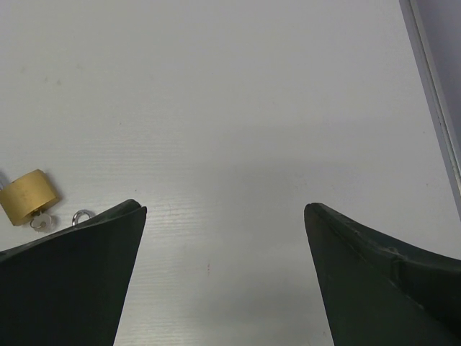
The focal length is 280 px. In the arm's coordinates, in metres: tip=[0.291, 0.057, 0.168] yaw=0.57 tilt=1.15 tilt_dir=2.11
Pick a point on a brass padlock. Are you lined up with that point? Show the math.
Brass padlock: pixel (26, 197)
Where the gripper would land if lowered straight down: (215, 229)
Error right in the picture ≈ -0.193 m
Error up in the picture ≈ 0.027 m
Picture right, in the arm's axes = (cos(yaw), sin(yaw)) = (cos(0.57), sin(0.57)) = (0.842, 0.540)
Picture up, in the arm's axes = (-sin(yaw), cos(yaw)) = (-0.540, 0.842)
Move = error right · picture right + error up · picture up = -0.193 · (0.842, 0.540) + 0.027 · (-0.540, 0.842) = (-0.177, -0.081) m
New position = tip + move = (0.291, 0.057) + (-0.177, -0.081) = (0.114, -0.024) m
Distance to move = √((-0.177)² + (-0.081)²) = 0.195 m
Lined up (within 0.02 m)? 0.195 ≥ 0.02, so no
